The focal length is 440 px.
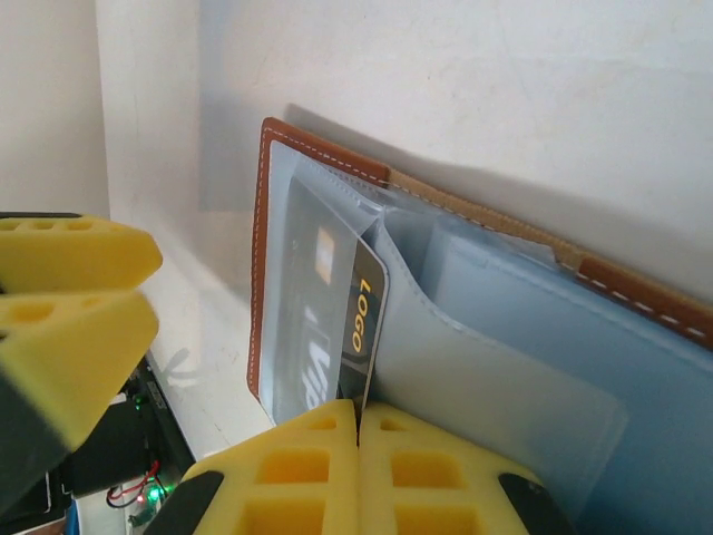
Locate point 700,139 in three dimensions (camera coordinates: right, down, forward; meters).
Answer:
(0.041, -0.015, 0.052)

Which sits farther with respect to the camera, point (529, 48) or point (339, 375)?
point (339, 375)

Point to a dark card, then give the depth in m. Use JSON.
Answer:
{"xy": [362, 323], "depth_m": 0.089}

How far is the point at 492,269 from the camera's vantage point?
65 mm

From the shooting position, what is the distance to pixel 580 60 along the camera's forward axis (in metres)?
0.062

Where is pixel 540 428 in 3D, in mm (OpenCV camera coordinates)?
(27, 23, 63)

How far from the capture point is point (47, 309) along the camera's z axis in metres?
0.112

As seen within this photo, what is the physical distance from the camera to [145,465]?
0.335m

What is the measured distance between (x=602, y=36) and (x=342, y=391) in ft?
0.263

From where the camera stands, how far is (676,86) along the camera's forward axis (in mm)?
53

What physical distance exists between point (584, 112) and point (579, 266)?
0.022 m

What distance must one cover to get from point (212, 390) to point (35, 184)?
440mm

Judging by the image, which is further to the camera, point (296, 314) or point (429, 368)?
point (296, 314)

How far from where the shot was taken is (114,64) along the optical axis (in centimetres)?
40.4

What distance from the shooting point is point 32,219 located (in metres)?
0.166

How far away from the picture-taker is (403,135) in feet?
0.306

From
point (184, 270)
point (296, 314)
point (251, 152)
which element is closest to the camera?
point (296, 314)

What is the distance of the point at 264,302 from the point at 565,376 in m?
0.100
